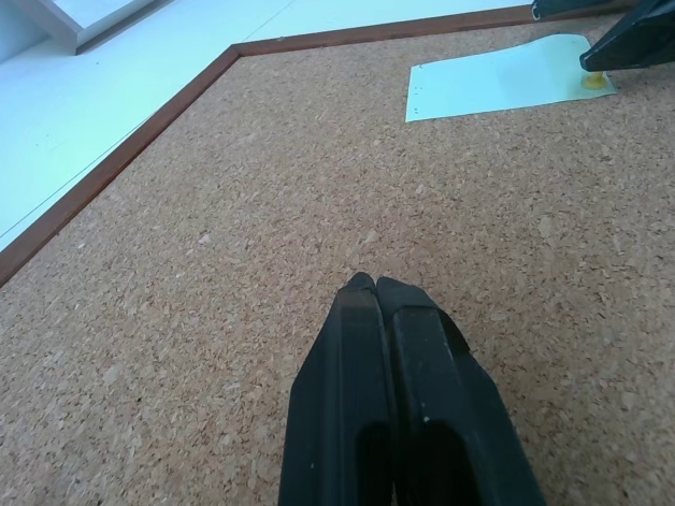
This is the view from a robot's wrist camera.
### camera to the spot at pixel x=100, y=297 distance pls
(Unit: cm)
14.7 centimetres.

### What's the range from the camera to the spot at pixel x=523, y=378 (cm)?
9.2 centimetres.

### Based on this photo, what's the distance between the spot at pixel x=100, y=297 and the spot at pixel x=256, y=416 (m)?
0.081 metres.

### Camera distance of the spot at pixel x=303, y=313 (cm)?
11.9 centimetres.

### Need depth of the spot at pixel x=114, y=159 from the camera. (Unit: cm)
21.8 centimetres.

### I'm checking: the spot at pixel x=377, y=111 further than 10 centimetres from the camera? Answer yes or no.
Yes.

